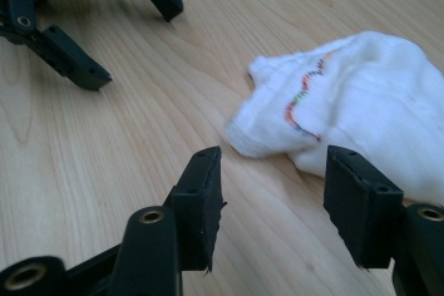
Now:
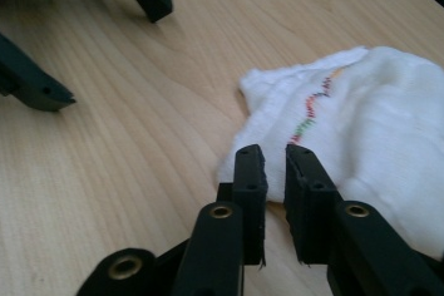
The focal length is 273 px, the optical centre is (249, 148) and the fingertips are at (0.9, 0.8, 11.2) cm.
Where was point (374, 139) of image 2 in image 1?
[352, 99]
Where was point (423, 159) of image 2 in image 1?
[392, 114]
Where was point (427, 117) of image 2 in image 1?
[400, 83]
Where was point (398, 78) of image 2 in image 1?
[379, 55]
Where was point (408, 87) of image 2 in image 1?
[387, 61]
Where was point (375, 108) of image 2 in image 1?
[357, 78]
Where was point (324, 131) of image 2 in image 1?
[315, 99]
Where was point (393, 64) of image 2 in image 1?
[375, 44]
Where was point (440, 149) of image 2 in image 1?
[409, 107]
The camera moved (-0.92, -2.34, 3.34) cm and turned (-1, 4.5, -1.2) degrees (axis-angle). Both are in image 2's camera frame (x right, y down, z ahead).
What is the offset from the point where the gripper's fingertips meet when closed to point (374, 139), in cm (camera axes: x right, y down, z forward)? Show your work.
Same point in image 1: (352, 99)
Lens distortion: small
Corrected for the turn = (352, 99) rotated by (1, -4.5, 1.2) degrees = (329, 97)
Disparity in x = 329 - 374 = -45 px
Pixels from centre = 329 - 249 = 80 px
Depth = (focal length * move right - pixels from centre * move ahead) / disparity = (273 * (-0.92) - 80 * 3.34) / (-45) = (-251.16 - 267.2) / (-45) = -518.36 / (-45) = 11.5 cm
Right of the camera = (x - centre x) * depth / focal length = (374 - 249) * 11.5 / 273 = 5.3 cm
Down from the camera = (y - centre y) * depth / focal length = (139 - 148) * 11.5 / 273 = -0.4 cm
From the fingertips = (right, down, depth) - fingertips = (5.3, -0.4, 11.5) - (0.9, 0.8, 11.2) = (4.4, -1.2, 0.3) cm
Would closing now pinch that exact spot? maybe
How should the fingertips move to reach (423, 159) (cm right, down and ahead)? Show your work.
Same point in image 1: (392, 114)
Lens distortion: small
Corrected for the turn = (392, 114) rotated by (1, -4.5, 1.2) degrees = (367, 113)
Disparity in x = 367 - 423 = -56 px
Pixels from centre = 367 - 249 = 118 px
Depth = (focal length * move right - pixels from centre * move ahead) / disparity = (273 * (-0.92) - 118 * 3.34) / (-56) = (-251.16 - 394.12) / (-56) = -645.28 / (-56) = 11.5 cm
Right of the camera = (x - centre x) * depth / focal length = (423 - 249) * 11.5 / 273 = 7.3 cm
Down from the camera = (y - centre y) * depth / focal length = (159 - 148) * 11.5 / 273 = 0.5 cm
From the fingertips = (right, down, depth) - fingertips = (7.3, 0.5, 11.5) - (0.9, 0.8, 11.2) = (6.4, -0.3, 0.3) cm
Would closing now pinch that exact spot? no
